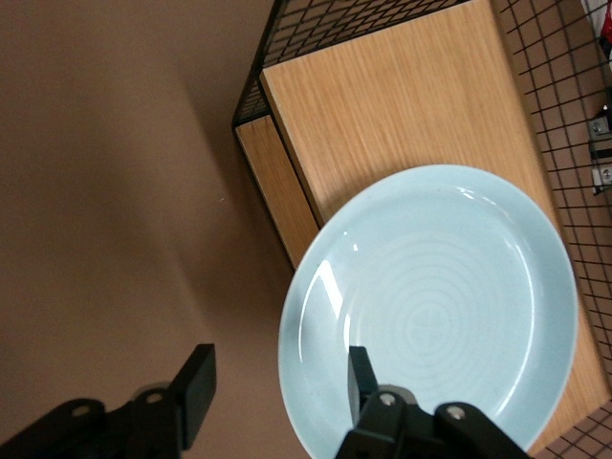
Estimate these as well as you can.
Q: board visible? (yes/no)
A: Yes.
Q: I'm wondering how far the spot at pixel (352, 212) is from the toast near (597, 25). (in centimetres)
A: No toast in this image.
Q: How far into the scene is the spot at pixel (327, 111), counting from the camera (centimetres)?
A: 20.0
